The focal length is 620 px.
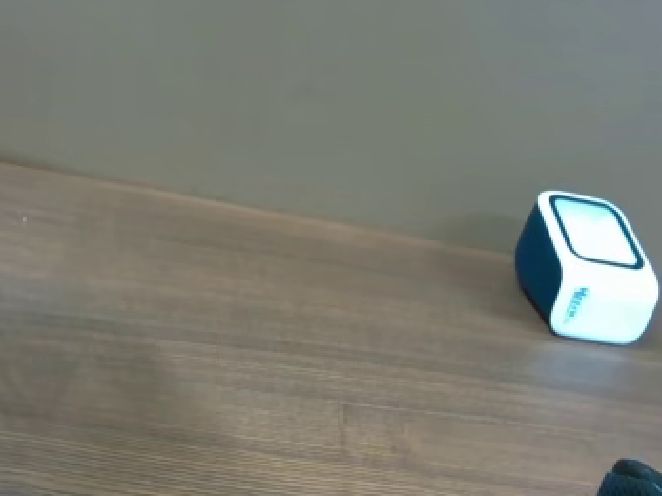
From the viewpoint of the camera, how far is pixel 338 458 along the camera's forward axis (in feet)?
1.138

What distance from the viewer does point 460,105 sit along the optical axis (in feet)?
1.972

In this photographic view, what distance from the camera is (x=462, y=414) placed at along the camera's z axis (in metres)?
0.411

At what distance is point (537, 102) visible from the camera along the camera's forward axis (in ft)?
1.985

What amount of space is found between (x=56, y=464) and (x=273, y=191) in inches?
14.96

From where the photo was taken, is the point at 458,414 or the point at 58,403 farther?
the point at 458,414

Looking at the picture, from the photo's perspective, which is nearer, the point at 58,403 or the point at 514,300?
the point at 58,403

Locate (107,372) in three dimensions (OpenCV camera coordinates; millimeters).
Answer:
(-135, 76, 362)

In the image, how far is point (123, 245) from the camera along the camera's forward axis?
0.500 metres

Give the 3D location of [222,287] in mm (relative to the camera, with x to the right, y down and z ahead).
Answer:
(-85, 31, 479)

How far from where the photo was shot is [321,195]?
632 millimetres

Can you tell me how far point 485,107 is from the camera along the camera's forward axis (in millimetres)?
604

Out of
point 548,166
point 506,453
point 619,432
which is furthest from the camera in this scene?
point 548,166

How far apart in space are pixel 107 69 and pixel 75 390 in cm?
33.3

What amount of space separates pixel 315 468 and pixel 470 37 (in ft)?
1.348

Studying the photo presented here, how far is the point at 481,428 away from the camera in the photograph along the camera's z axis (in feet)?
1.318

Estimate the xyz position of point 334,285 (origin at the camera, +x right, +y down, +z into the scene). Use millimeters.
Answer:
(2, 32, 524)

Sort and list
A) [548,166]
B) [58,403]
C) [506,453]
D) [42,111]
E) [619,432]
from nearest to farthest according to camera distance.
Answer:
1. [58,403]
2. [506,453]
3. [619,432]
4. [42,111]
5. [548,166]

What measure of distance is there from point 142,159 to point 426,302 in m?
0.305

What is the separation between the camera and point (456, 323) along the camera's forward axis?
20.34 inches

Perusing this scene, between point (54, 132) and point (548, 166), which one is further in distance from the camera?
point (548, 166)

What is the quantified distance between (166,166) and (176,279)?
173 mm

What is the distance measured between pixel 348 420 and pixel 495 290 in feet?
0.860
